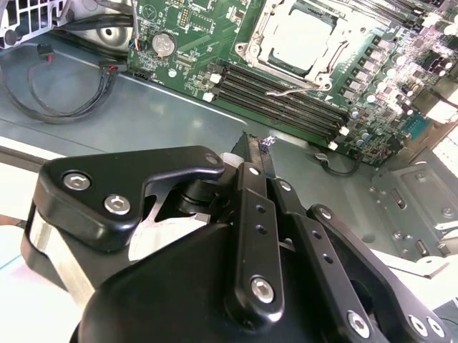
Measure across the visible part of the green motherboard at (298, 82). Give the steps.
Actual size ≈ 27.4 cm
Edge pixels: (157, 82), (436, 82)
Size in the image = 436 - 157 = 279 px
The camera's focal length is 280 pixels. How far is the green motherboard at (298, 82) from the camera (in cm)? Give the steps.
Distance = focal length × actual size / size in the image = 280 × 27.4 / 279 = 27.5 cm
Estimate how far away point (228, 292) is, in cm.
6.4
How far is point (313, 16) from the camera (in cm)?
23.8
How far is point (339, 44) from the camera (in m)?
0.250
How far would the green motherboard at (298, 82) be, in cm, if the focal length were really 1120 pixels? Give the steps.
Distance = focal length × actual size / size in the image = 1120 × 27.4 / 279 = 110.0 cm
